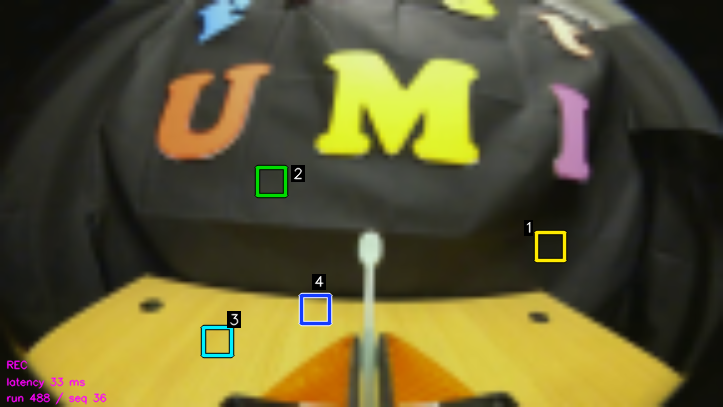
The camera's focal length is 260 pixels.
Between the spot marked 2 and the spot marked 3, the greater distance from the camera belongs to the spot marked 2.
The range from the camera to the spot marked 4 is 0.439 metres.
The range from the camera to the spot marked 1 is 0.500 metres.
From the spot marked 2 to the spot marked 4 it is 0.291 metres.
